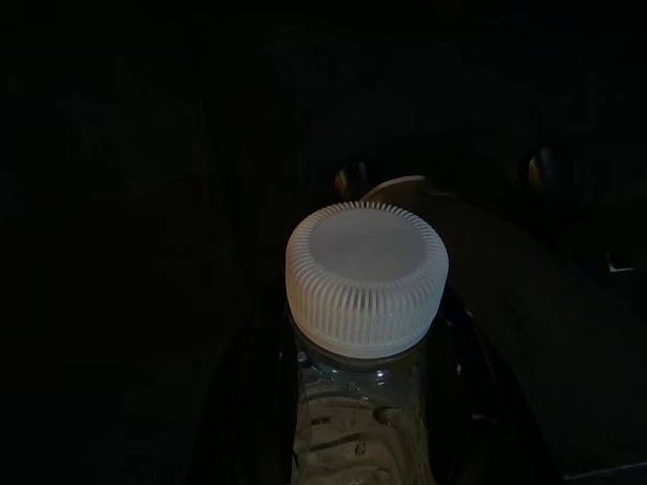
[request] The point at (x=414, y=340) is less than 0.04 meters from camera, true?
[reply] no
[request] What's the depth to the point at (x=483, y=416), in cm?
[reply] Estimated at 7 centimeters.
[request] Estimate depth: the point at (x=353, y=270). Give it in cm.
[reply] I'd estimate 7 centimeters.
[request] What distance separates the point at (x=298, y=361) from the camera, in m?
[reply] About 0.08 meters.
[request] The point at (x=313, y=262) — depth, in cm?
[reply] Roughly 7 centimeters.
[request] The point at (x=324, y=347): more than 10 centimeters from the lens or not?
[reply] no
